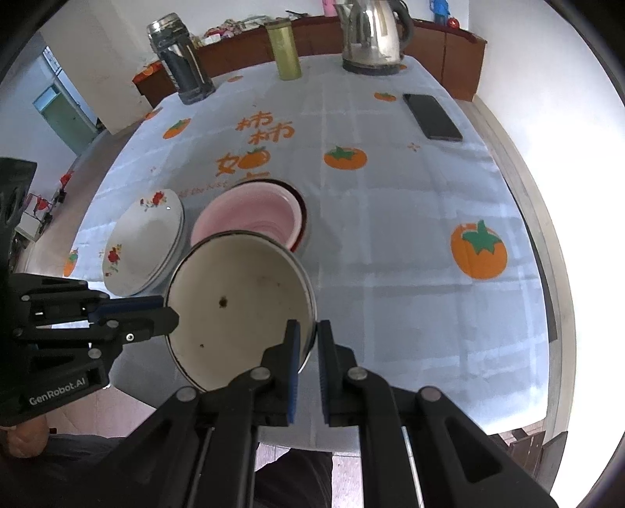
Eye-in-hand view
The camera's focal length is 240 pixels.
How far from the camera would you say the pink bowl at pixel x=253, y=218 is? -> 0.28 m
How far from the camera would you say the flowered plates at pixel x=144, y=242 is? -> 0.32 m
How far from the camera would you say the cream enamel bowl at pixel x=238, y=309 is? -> 0.18 m
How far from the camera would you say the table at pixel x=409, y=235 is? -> 0.26 m
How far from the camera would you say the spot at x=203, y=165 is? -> 0.39 m
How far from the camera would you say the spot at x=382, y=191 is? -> 0.29 m
